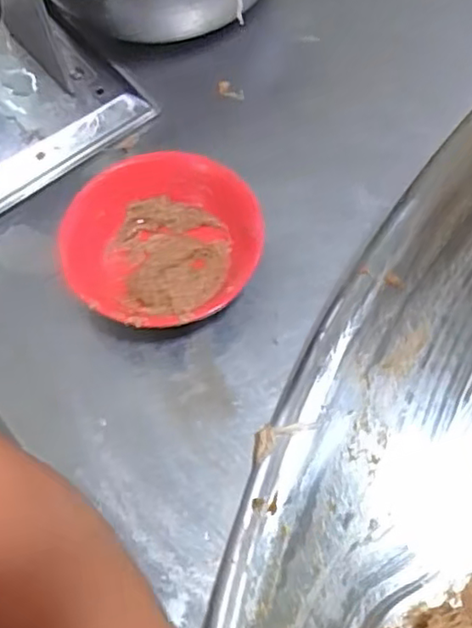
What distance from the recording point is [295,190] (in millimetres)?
628

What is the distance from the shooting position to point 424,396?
51.7cm

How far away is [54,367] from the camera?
578 millimetres

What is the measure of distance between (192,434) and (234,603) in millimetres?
140

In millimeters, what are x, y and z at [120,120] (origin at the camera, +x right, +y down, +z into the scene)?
(-118, -200, 667)

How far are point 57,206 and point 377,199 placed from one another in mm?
317

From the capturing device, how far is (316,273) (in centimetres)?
59.6

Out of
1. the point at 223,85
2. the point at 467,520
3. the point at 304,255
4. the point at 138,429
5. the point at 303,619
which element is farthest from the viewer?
the point at 223,85

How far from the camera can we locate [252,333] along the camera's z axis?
57.2cm

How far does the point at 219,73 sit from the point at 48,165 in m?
0.210

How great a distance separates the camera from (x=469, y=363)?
0.517 meters

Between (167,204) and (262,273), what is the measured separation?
111 mm

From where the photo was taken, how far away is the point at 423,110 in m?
0.637

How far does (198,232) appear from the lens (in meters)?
0.608

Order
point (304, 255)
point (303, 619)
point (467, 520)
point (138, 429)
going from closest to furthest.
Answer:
point (303, 619) → point (467, 520) → point (138, 429) → point (304, 255)

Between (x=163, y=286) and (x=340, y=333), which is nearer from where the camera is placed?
(x=340, y=333)

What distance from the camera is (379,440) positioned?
0.511m

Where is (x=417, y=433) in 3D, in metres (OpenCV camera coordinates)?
(0.146, 0.095, 0.514)

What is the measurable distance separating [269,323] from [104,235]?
17.3cm

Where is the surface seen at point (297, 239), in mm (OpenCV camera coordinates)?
(59, -71, 607)

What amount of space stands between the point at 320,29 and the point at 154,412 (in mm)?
471

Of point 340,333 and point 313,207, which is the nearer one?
point 340,333

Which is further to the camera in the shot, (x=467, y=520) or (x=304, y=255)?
(x=304, y=255)
